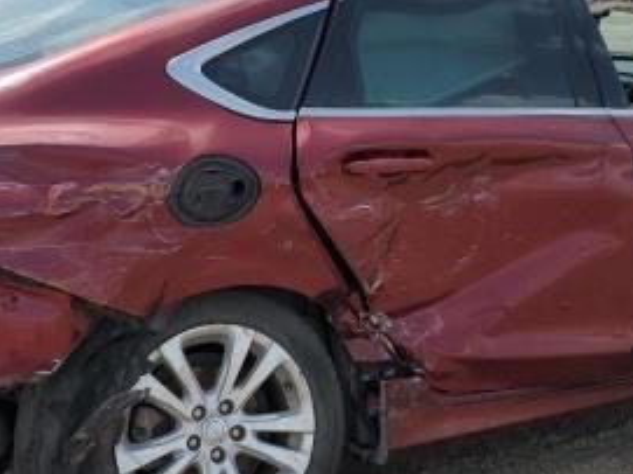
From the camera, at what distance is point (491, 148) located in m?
3.48

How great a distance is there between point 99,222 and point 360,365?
88 cm

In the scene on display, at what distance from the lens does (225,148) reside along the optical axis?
3.06m

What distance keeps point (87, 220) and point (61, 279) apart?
149 millimetres

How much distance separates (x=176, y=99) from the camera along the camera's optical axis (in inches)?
121

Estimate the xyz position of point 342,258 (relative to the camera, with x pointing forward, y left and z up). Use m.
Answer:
(3.25, -0.07, -0.06)

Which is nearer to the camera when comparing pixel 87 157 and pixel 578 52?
pixel 87 157

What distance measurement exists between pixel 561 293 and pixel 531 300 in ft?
0.39

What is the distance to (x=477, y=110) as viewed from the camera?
350cm

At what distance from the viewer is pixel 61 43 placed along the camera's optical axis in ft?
10.5

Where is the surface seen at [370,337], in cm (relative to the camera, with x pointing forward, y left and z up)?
(336, -15, -28)

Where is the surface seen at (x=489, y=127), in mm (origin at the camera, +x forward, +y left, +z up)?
(3490, -495, 314)

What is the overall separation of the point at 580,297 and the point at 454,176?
2.05ft

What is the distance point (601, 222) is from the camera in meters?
3.71

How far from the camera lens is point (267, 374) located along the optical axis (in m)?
3.19

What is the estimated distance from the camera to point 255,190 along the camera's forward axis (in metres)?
3.09

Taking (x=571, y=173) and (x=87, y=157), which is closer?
(x=87, y=157)

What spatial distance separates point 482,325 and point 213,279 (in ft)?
2.94

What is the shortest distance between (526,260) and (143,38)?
1.29 metres

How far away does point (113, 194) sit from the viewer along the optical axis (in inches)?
115

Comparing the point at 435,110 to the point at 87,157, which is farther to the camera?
the point at 435,110
